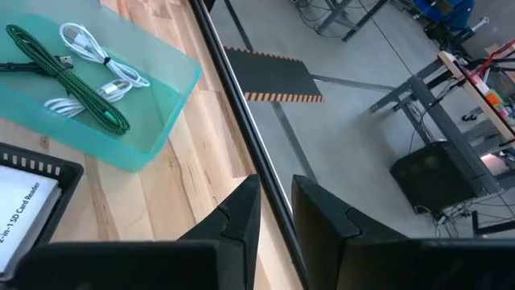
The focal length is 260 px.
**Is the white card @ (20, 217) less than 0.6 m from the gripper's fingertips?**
yes

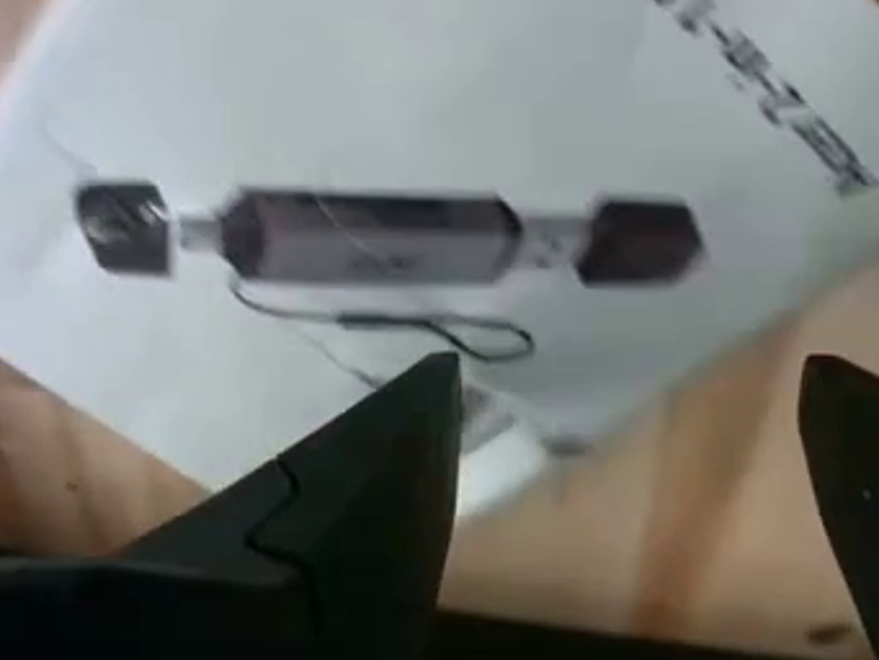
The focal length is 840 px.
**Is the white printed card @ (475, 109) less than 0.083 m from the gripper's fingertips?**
yes

